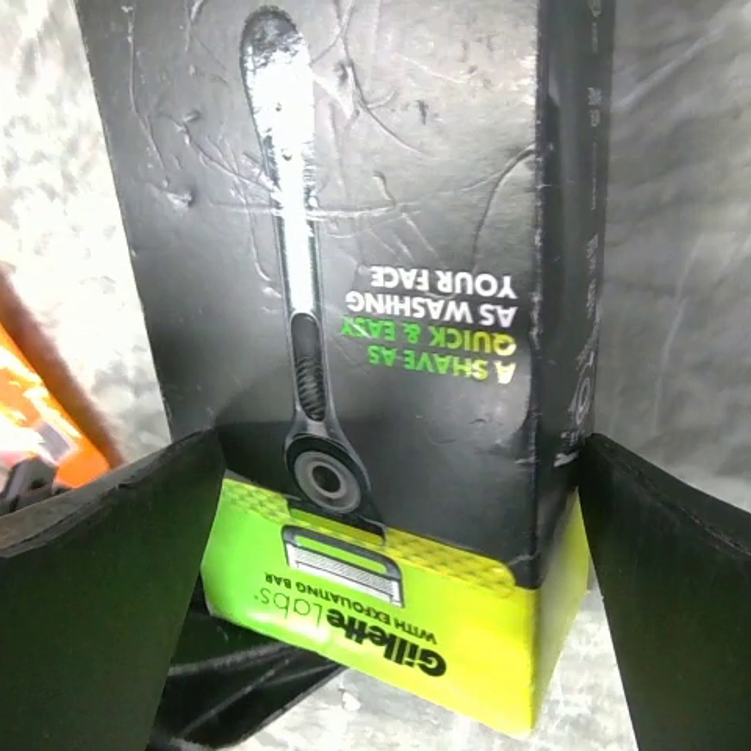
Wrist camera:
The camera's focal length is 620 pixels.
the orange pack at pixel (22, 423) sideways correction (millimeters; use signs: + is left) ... 169
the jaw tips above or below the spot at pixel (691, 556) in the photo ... above
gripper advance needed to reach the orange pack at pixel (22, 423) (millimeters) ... 72
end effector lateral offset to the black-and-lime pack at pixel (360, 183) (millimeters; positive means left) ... 4
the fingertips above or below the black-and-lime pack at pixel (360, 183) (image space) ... below
